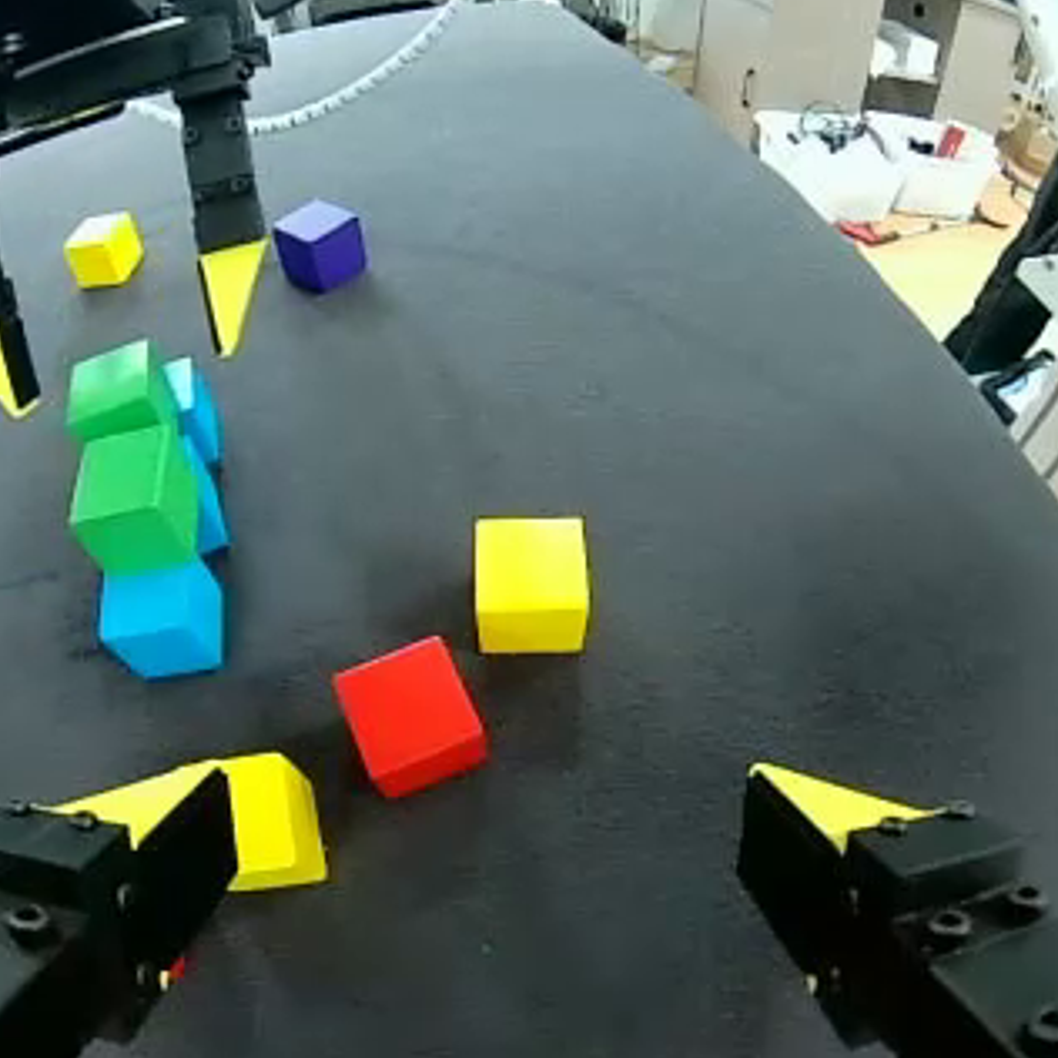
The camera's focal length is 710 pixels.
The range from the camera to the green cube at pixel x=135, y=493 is 0.18 meters.
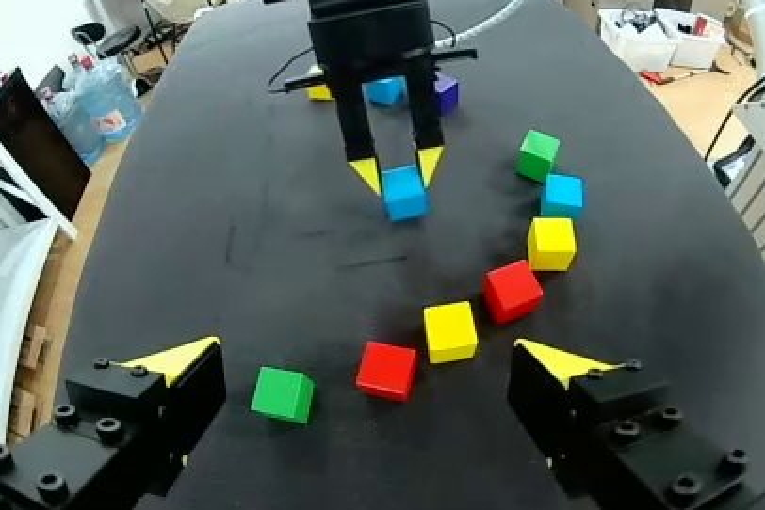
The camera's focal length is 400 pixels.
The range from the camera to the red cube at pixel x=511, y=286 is 0.25 meters.
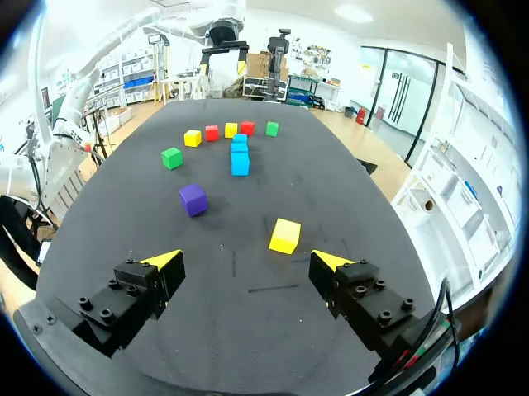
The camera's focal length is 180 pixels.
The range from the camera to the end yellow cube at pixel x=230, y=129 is 0.42 meters.
